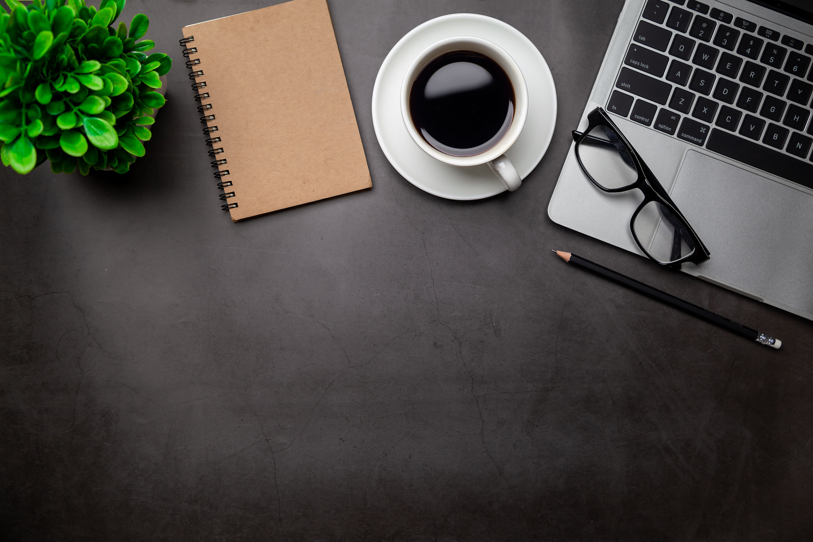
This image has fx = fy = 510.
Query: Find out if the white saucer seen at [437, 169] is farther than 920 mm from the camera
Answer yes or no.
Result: no
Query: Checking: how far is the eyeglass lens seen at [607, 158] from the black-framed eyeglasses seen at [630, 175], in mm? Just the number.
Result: 22
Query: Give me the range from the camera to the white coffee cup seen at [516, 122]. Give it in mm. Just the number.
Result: 350
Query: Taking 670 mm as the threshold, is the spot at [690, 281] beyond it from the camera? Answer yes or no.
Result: no
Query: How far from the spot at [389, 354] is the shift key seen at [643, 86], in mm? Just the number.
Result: 279
